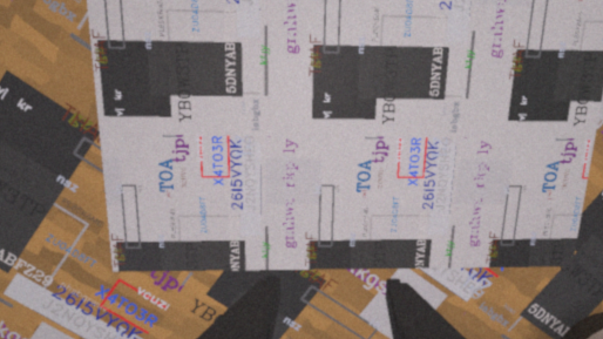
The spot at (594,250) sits 284 mm from the camera.
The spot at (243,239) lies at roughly 271 mm from the camera.
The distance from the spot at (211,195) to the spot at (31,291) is 129 mm.
